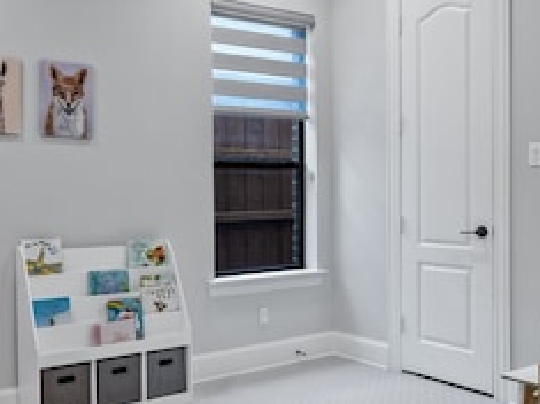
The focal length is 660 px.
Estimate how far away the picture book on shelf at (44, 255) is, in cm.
311.1
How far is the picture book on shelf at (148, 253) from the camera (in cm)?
340.8
